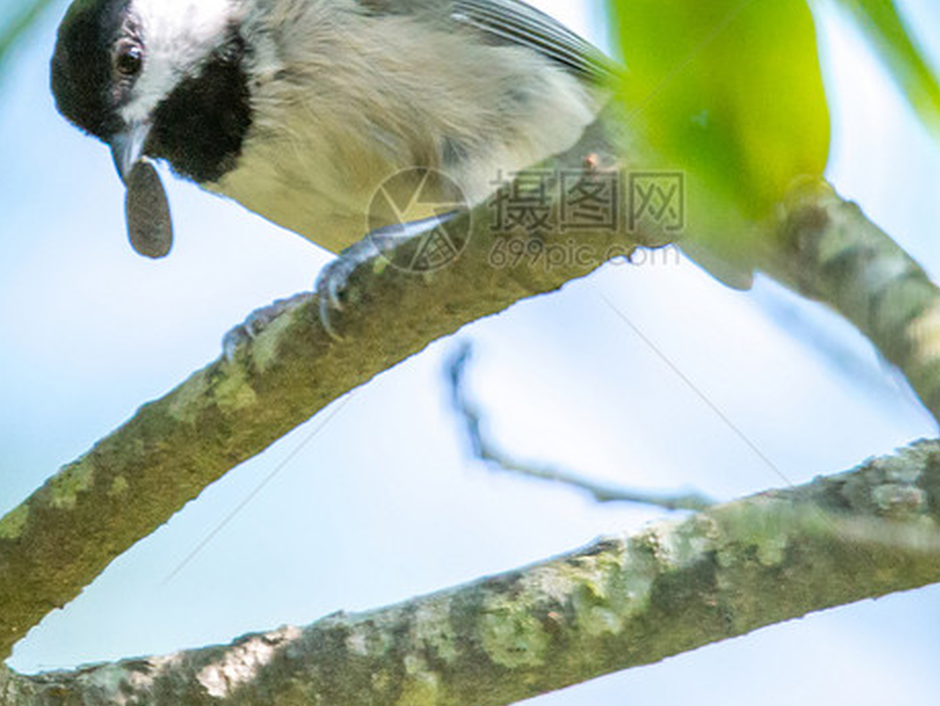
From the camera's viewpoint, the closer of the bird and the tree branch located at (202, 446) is the tree branch.
